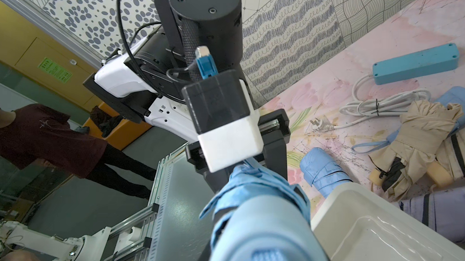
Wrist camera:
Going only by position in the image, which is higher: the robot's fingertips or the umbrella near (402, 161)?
In the image, the umbrella near (402, 161) appears higher than the robot's fingertips.
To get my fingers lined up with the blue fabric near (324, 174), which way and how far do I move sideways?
Relative to the jaws, the side-to-side position of the blue fabric near (324, 174) is 14.0 cm right.
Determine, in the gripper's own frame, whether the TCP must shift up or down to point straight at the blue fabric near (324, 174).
To aim directly at the blue fabric near (324, 174), the end effector must shift, in its own frame, down.
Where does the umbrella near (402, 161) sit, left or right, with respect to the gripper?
Relative to my fingers, the umbrella near (402, 161) is on my right.
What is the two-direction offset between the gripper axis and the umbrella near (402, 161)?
To center the umbrella near (402, 161) on the tool axis, the gripper moves 24.1 cm right and 11.0 cm down.
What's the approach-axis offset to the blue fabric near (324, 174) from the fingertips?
The fingertips would draw even with the blue fabric near (324, 174) after a forward move of 27.3 cm.
